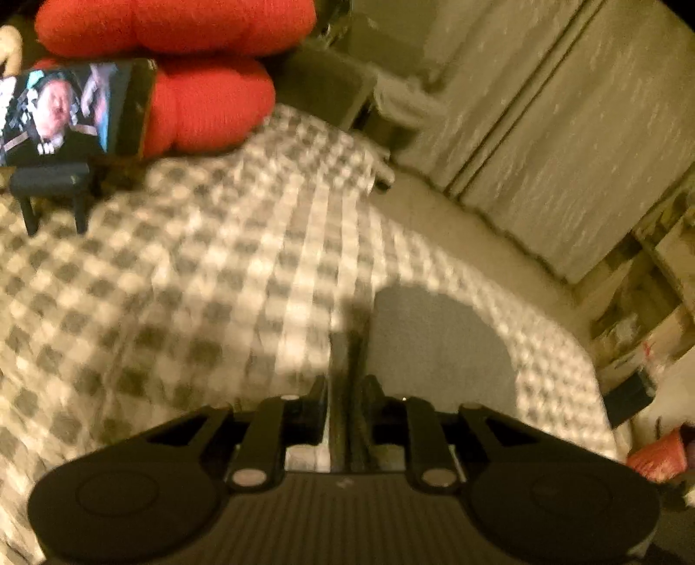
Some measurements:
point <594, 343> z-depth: 1.6 meters
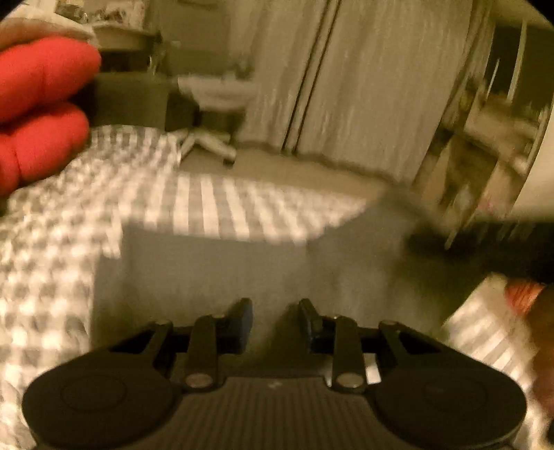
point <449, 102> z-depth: 1.7 meters
